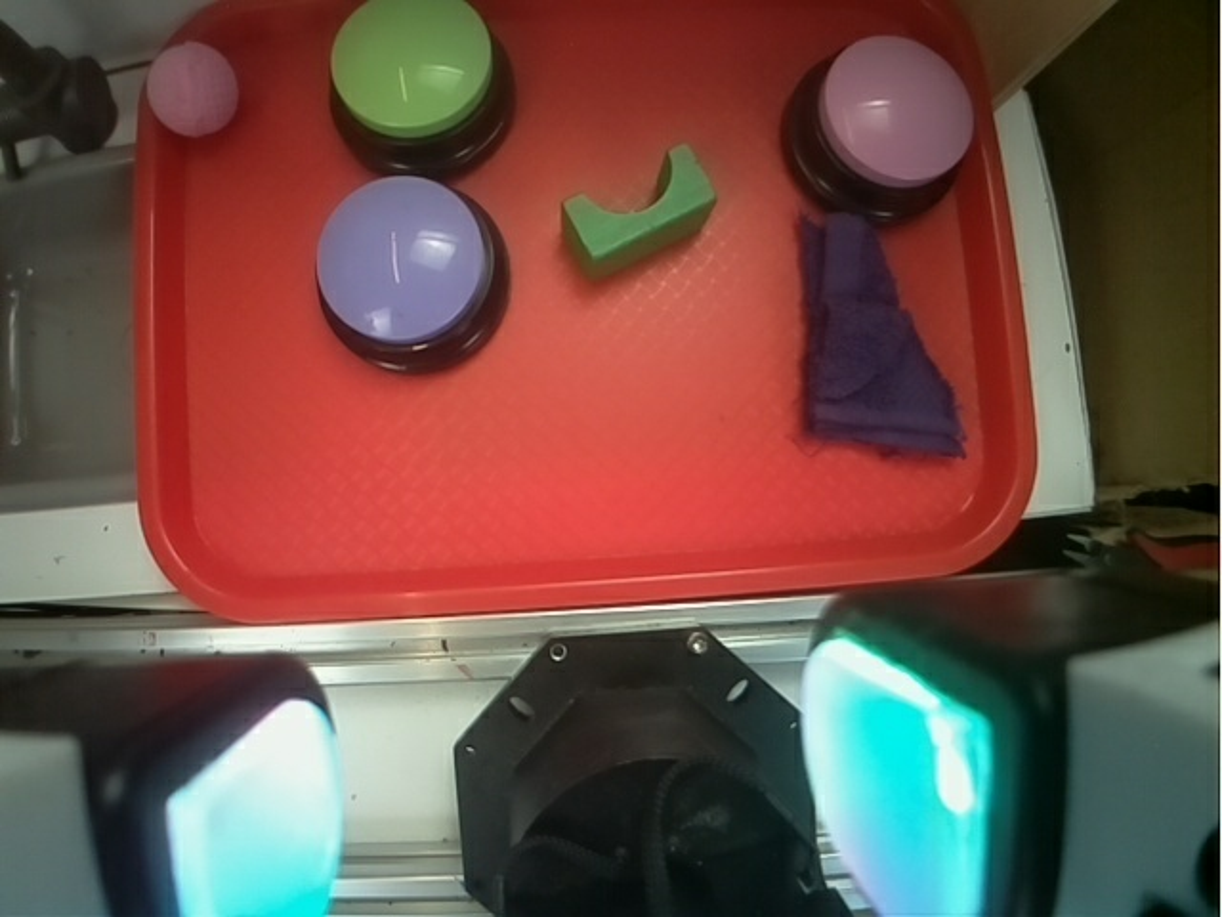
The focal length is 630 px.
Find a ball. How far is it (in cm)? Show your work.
Pixel: (193, 90)
Endpoints: (159, 56), (226, 123)
Size in pixels = sqrt((226 - 159)^2 + (123 - 56)^2) = 95 px
Physical size ≈ 4.1 cm
Distance from the camera = focal length * physical size / size in pixels = 630 * 4.1 / 95 = 27.2 cm
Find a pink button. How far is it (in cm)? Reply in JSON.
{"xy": [892, 119], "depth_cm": 28.8}
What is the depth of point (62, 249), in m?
0.32
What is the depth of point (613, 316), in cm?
31.1
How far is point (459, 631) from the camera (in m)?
0.30
